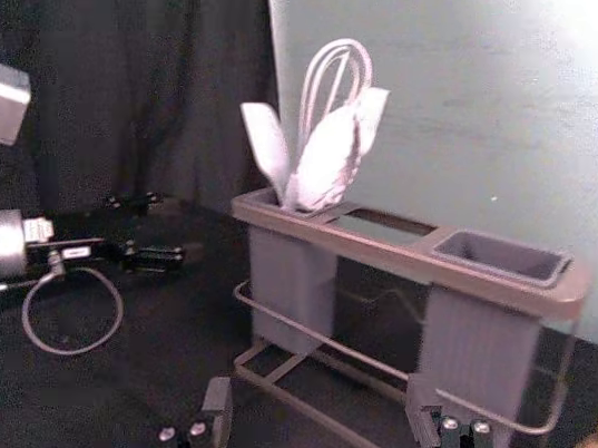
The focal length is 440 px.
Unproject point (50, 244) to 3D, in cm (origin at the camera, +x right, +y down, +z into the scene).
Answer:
(-21.4, 1.8, 37.1)

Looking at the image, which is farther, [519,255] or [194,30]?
[194,30]

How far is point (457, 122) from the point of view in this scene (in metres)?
0.771

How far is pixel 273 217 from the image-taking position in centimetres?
31.1

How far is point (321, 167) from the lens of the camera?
286 millimetres

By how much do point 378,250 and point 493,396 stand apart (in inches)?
4.11

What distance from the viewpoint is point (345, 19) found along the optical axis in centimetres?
85.3

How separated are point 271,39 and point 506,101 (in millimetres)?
460

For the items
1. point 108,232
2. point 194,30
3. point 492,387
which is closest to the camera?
point 492,387

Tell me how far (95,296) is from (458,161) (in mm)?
627

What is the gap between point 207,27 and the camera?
2.887 ft

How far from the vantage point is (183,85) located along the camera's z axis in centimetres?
88.6

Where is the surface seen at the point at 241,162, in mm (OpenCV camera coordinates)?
(-130, -138, 980)

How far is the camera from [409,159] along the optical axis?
0.850 meters

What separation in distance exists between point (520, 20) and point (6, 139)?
2.295 feet

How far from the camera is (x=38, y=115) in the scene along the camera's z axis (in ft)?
2.394

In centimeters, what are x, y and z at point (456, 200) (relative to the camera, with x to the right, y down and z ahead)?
(28.8, -4.4, 81.2)

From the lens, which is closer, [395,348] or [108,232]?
[108,232]

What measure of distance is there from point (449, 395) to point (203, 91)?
0.806 m

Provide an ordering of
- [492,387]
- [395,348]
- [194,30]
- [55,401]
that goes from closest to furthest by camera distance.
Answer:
[492,387] → [55,401] → [395,348] → [194,30]

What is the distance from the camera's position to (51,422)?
1.093 ft

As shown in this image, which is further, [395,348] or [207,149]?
[207,149]

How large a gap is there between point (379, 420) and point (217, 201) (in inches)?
28.77
